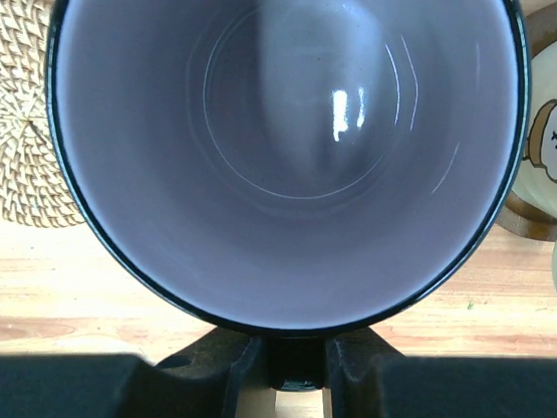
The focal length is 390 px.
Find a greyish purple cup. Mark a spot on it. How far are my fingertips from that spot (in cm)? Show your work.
Where the fingertips would meet: pixel (301, 290), depth: about 14.9 cm
Greyish purple cup: pixel (291, 165), depth: about 14.5 cm
Forward = object depth - fingertip depth = 14.5 - 14.9 = -0.4 cm
Right of the fingertips: about -0.4 cm
Down from the fingertips: about -4.7 cm
Straight-line distance = sqrt(forward^2 + right^2 + down^2) = sqrt((-0.4)^2 + (-0.4)^2 + (-4.7)^2) = 4.7 cm
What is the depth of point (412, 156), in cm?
11.5
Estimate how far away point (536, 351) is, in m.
0.233
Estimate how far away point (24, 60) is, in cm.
16.4
